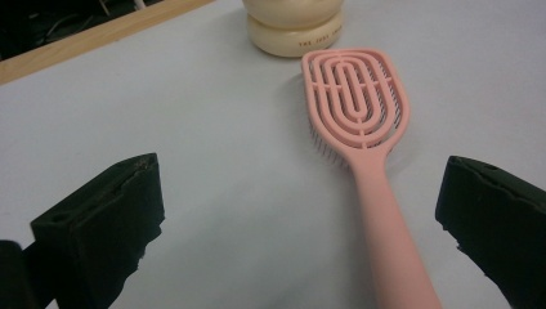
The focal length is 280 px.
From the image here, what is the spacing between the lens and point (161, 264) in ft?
0.608

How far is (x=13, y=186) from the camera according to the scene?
231mm

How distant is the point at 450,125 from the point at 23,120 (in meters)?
0.394

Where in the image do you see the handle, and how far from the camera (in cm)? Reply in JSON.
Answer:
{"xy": [393, 245], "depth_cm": 14.9}

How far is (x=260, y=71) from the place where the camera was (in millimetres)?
285

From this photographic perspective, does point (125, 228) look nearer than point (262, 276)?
Yes

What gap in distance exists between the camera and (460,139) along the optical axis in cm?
22.0

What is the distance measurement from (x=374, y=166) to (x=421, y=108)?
9.5cm

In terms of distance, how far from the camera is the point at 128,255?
7.0 centimetres

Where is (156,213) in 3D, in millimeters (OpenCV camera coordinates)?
(-34, 17, 82)

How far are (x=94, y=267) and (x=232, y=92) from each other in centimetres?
22.8

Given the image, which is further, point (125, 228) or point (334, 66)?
point (334, 66)

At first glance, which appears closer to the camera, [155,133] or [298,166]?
[298,166]

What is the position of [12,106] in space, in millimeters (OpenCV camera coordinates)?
(-269, -50, 287)

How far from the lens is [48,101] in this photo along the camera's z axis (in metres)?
0.287

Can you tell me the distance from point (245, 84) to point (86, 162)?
157 millimetres

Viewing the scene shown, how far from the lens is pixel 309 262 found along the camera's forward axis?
0.178m

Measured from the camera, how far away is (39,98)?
0.955 feet
